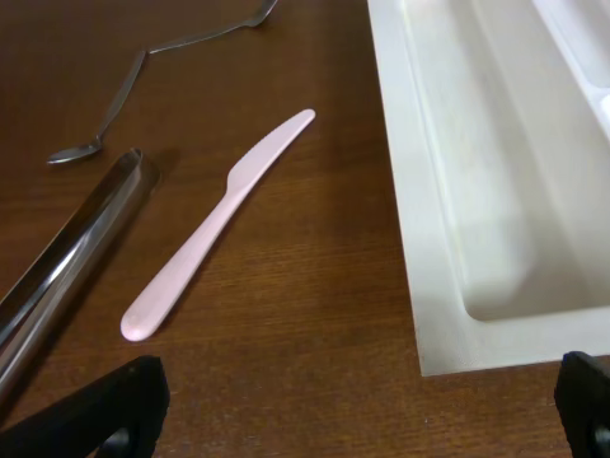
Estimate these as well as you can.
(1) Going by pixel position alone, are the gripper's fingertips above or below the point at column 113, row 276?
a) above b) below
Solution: b
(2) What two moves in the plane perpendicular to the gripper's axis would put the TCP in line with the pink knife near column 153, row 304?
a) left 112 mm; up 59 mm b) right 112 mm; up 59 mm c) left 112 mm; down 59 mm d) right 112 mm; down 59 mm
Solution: c
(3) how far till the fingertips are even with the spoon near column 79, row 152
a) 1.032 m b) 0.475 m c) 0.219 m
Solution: c
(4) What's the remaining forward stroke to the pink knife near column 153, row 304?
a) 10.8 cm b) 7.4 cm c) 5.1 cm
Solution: a
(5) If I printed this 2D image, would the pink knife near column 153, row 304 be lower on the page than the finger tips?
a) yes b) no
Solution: b
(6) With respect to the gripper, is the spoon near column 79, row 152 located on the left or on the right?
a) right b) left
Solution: b
